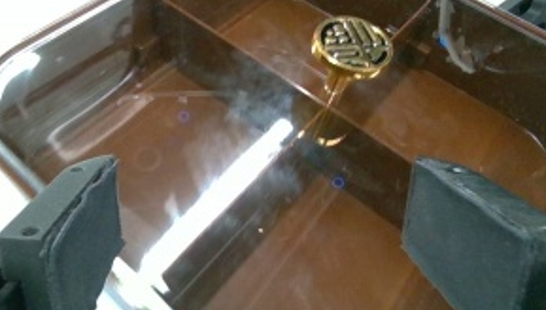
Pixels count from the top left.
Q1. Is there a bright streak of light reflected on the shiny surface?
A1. Yes, a bright white streak is reflected on it.

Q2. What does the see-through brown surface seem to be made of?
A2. It seems to be made of clear plastic or glass.

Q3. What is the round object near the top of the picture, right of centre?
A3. A gold knob with a dark pattern

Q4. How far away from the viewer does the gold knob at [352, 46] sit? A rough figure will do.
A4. About 0.17 meters.

